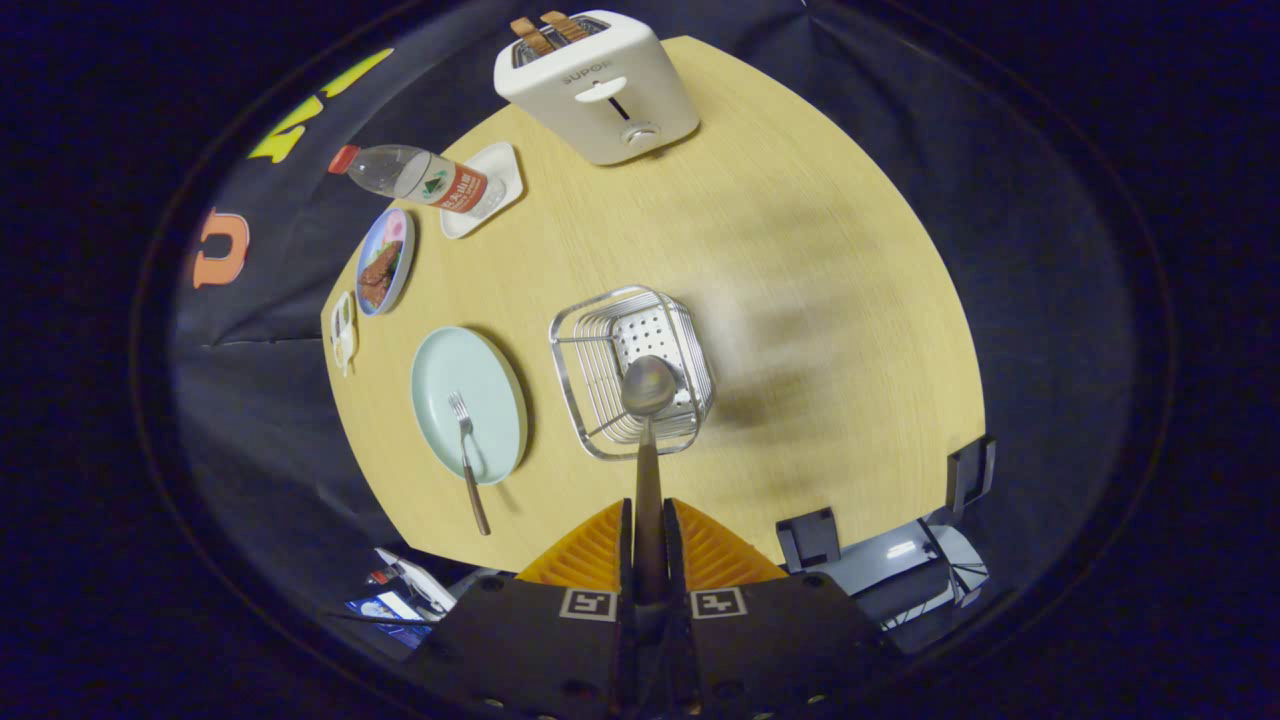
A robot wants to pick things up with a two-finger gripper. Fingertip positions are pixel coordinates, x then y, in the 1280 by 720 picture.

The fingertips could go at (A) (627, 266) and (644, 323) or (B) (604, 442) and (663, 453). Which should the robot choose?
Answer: A

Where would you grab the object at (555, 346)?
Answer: [[566, 357], [697, 343]]

